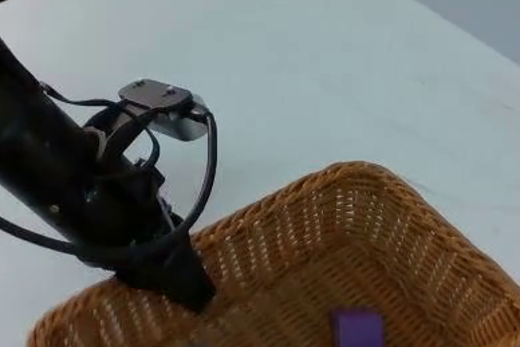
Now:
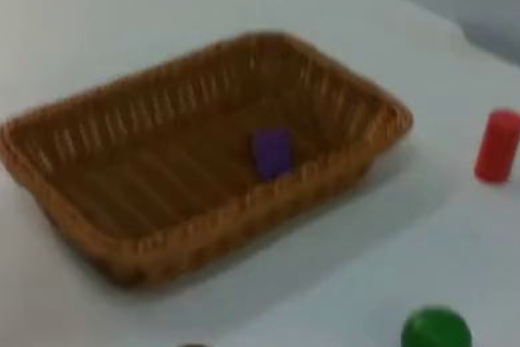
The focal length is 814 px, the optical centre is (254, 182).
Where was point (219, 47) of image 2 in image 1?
[299, 190]
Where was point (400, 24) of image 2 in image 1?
[516, 112]
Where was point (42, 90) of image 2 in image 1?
hidden
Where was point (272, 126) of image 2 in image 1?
[361, 285]
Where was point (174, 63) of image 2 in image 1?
[245, 217]
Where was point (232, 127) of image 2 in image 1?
[312, 287]
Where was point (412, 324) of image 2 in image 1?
out of view
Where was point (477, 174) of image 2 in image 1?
out of view
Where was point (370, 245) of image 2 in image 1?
out of view
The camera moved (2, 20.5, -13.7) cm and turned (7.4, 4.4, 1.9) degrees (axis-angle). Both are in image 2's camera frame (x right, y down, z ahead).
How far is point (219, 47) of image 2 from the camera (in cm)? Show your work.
Same point in image 1: (299, 190)
Lens distortion: small
With the camera's turn undone = (299, 190) rotated by (-7.4, -4.4, -1.9) degrees = (238, 295)
Disparity in y = 295 - 47 = 248 px
Pixels from centre = 295 - 182 = 113 px
Depth = (focal length * move down - pixels from centre * move ahead) / disparity = (814 * 20.5 - 113 * (-13.7)) / 248 = (16687 - (-1548.1)) / 248 = 18235.1 / 248 = 73.5 cm
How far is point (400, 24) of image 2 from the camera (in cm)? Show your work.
Same point in image 1: (516, 112)
Lens distortion: small
With the camera's turn undone = (516, 112) rotated by (-7.4, -4.4, -1.9) degrees = (447, 210)
Disparity in y = 210 - 24 = 186 px
Pixels from centre = 210 - 182 = 28 px
Depth = (focal length * move down - pixels from centre * move ahead) / disparity = (814 * 20.5 - 28 * (-13.7)) / 186 = (16687 - (-383.6)) / 186 = 17070.6 / 186 = 91.8 cm
